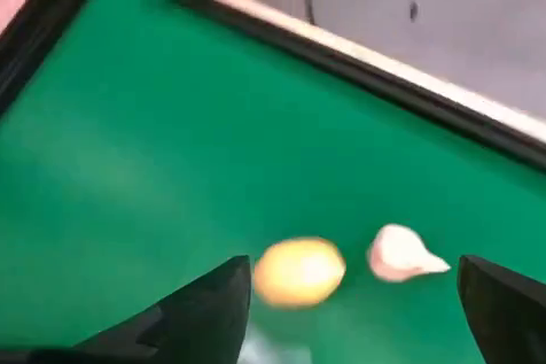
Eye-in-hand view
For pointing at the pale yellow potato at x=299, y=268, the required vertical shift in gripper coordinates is down.
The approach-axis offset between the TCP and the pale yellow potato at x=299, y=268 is 6.7 inches.
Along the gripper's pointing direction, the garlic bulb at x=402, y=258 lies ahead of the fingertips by 6.6 inches.
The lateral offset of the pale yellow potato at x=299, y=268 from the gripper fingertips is 1.2 inches to the left.
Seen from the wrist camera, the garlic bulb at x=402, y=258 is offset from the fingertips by 2.0 inches to the right.
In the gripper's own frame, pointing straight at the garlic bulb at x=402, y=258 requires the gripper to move down.
